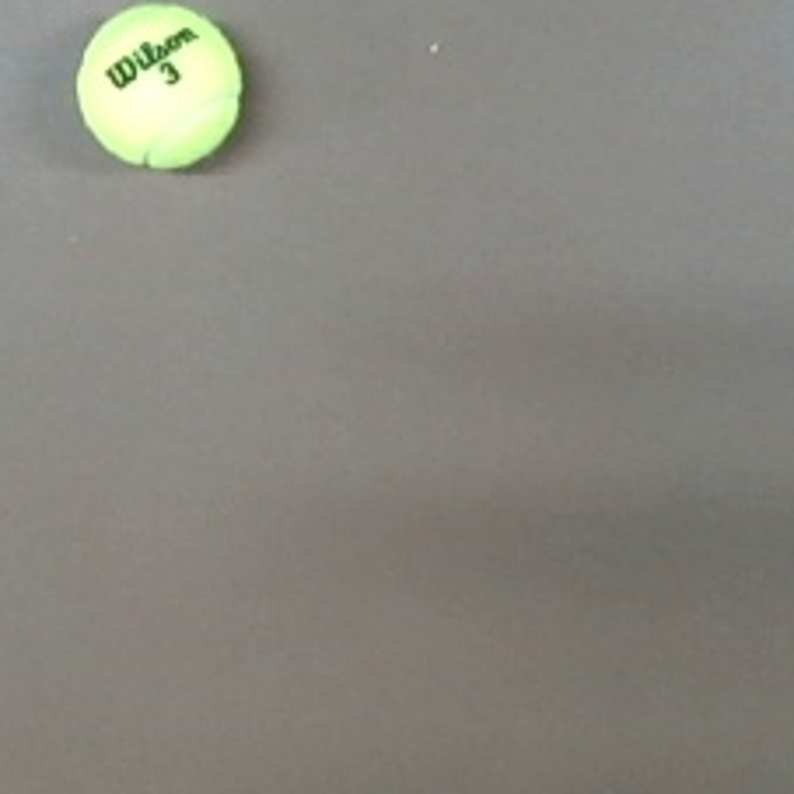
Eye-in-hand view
Side to side, the width of the tennis ball at 159,82 is about 6.6 cm.
